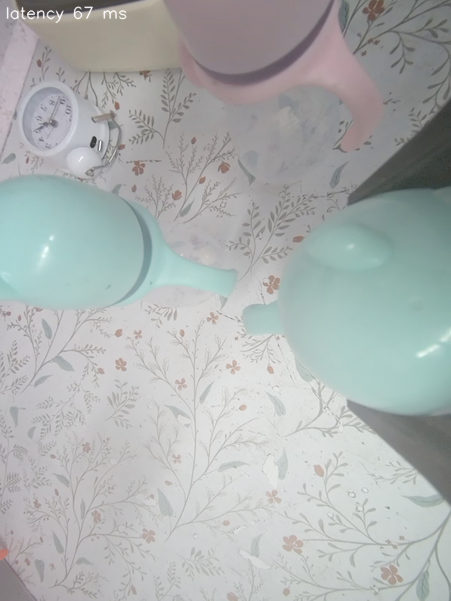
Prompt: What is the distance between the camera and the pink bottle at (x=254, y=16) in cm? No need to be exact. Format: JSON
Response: {"value_cm": 10}

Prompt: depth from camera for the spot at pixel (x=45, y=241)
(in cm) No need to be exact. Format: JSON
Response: {"value_cm": 10}

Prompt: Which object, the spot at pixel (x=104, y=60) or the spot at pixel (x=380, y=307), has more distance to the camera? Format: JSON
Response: {"value": "spot at pixel (x=104, y=60)"}

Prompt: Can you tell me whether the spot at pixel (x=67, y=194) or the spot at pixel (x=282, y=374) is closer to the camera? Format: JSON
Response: {"value": "spot at pixel (x=67, y=194)"}

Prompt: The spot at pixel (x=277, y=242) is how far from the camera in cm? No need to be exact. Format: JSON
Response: {"value_cm": 25}

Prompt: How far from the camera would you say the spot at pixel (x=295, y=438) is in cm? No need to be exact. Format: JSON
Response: {"value_cm": 25}

